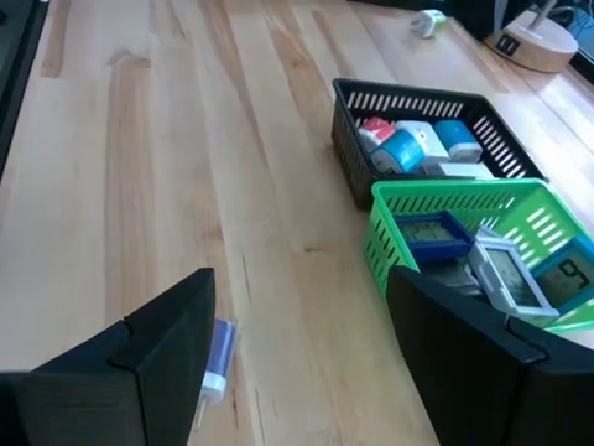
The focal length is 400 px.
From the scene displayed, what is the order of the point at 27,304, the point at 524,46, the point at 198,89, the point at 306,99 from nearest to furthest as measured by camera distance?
the point at 27,304 < the point at 198,89 < the point at 306,99 < the point at 524,46

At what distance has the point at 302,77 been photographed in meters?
0.424

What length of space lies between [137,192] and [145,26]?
231 mm

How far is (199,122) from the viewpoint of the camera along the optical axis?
1.111ft

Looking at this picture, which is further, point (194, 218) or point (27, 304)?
point (194, 218)

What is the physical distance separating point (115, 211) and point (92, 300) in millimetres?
66

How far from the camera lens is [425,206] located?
286mm

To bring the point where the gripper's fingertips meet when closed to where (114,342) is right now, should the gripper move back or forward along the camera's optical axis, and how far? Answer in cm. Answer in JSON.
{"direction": "back", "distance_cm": 4.5}

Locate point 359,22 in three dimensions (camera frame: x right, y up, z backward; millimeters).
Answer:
(84, 269, -547)

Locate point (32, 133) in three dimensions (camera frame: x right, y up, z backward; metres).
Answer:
(-0.194, 0.066, -0.283)

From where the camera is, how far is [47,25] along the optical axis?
369 millimetres

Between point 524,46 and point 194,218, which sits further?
point 524,46

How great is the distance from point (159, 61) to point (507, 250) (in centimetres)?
34.1

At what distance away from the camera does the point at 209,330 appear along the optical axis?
0.312 feet

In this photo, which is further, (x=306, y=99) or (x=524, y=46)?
(x=524, y=46)

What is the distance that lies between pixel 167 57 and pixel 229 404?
32.3cm

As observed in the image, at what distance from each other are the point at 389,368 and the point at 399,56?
404 mm

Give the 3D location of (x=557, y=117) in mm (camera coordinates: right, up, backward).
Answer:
(324, 132, -519)

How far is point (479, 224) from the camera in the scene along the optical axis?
326 mm

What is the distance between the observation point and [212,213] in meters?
0.283

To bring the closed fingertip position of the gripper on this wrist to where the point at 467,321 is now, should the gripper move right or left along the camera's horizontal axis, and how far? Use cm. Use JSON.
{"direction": "right", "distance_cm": 2.6}

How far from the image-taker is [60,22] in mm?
375

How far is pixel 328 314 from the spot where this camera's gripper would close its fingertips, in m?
0.154

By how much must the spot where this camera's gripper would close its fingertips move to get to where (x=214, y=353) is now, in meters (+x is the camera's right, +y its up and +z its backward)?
(-0.044, -0.046, -0.085)

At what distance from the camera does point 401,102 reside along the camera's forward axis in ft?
1.183

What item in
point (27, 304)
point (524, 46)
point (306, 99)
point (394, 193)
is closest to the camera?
point (27, 304)

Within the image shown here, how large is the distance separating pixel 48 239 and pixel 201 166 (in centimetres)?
11.8
